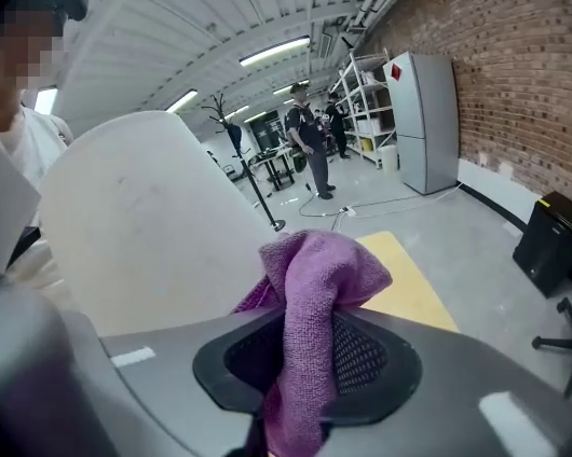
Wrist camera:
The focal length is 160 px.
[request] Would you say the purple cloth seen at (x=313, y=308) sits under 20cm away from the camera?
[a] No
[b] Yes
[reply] [b] Yes
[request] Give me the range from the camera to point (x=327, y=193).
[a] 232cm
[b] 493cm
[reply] [a] 232cm
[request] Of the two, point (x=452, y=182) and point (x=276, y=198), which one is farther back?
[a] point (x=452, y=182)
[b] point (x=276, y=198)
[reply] [b] point (x=276, y=198)
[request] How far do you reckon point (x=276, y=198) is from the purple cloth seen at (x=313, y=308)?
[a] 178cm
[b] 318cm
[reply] [b] 318cm
